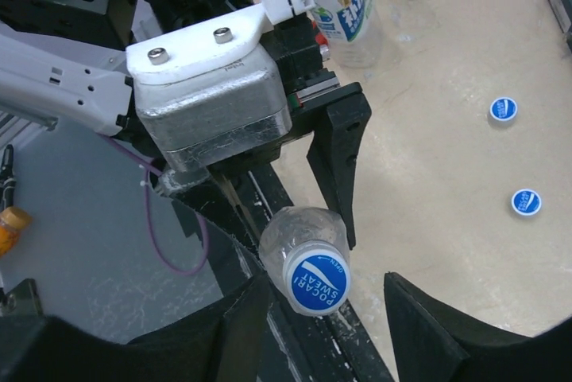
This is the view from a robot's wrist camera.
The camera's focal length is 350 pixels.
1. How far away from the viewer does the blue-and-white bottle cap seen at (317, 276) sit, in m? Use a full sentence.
The blue-and-white bottle cap seen at (317, 276) is at a depth of 0.153 meters.
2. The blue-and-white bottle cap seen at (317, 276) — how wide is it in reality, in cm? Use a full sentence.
The blue-and-white bottle cap seen at (317, 276) is approximately 2.8 centimeters in width.
